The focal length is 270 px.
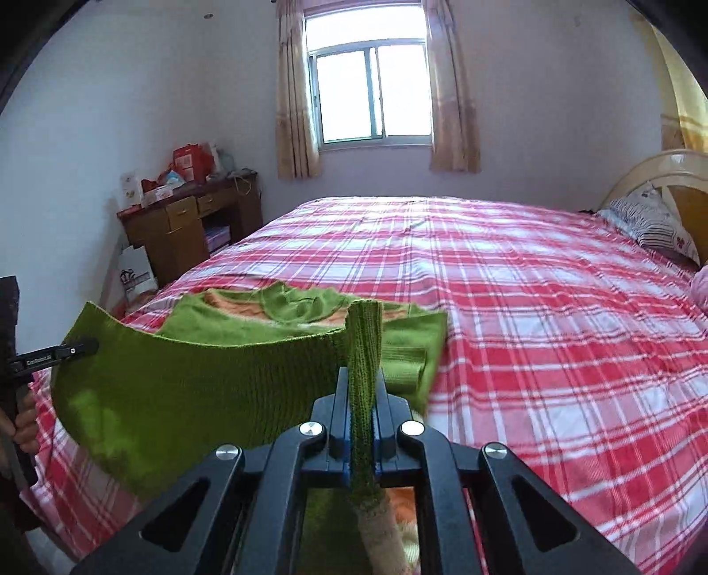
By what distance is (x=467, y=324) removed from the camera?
35.2cm

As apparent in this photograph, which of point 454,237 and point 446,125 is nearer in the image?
point 454,237

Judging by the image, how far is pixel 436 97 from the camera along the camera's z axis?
1.535 m

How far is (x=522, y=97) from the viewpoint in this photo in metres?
1.334

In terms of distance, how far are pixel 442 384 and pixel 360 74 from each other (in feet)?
7.900

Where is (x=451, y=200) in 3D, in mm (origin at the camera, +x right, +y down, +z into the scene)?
(458, -491, 1193)

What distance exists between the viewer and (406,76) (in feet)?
5.218

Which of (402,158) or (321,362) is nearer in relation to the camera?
(321,362)

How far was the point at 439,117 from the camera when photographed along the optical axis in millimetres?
1615

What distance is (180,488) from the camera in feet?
0.150

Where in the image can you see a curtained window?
[370, 89]

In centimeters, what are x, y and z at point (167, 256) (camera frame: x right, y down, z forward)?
(-123.7, -30.1, 145.2)

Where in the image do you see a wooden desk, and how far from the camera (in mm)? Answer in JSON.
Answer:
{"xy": [186, 230], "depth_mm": 1508}

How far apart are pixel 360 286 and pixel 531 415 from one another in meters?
0.331

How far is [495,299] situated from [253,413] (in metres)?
0.387

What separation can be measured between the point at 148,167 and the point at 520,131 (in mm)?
2919

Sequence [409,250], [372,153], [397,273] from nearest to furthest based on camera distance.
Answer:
[397,273]
[409,250]
[372,153]

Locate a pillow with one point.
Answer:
(655, 226)

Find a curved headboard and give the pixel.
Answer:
(664, 173)

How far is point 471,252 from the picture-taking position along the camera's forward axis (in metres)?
0.577

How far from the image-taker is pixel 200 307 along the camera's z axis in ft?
1.328
